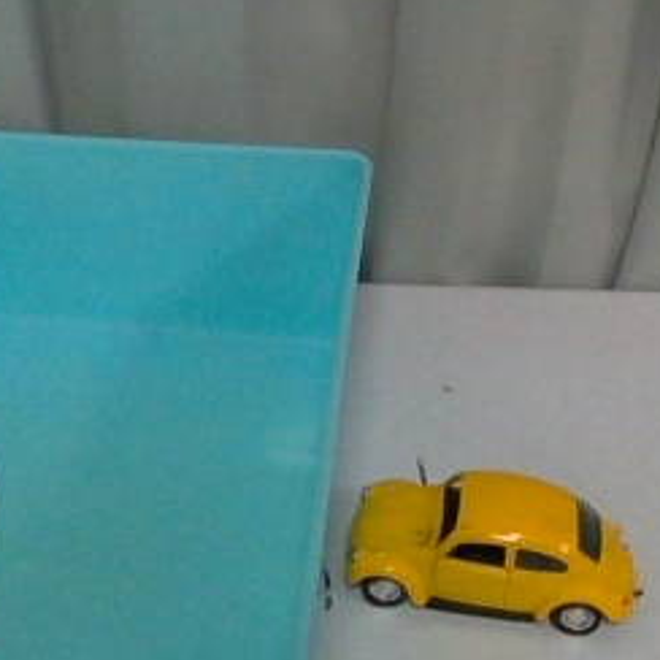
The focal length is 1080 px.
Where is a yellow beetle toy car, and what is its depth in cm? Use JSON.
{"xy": [509, 545], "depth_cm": 37.6}
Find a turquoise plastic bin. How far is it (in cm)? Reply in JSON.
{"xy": [106, 312], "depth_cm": 53.5}
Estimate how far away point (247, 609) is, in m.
0.396
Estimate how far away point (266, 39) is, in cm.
49.4
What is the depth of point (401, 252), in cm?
56.1
